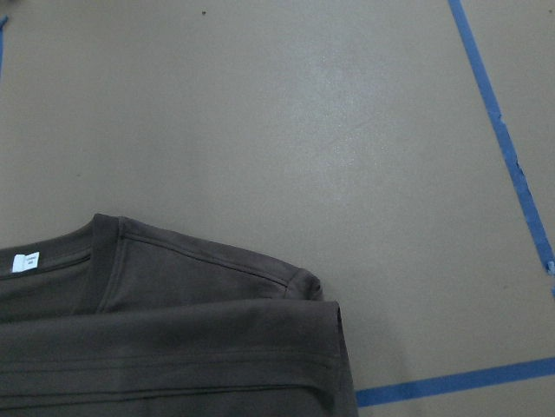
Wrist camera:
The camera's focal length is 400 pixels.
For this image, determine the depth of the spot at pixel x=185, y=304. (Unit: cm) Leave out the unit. 27.5
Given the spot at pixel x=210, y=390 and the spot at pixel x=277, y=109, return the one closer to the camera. spot at pixel x=210, y=390
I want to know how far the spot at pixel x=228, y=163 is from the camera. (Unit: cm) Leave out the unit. 30.8
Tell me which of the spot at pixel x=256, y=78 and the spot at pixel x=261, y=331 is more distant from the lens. spot at pixel x=256, y=78
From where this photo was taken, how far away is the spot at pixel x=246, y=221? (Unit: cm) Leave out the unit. 29.3
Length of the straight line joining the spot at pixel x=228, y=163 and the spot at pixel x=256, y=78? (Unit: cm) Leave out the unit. 7.9
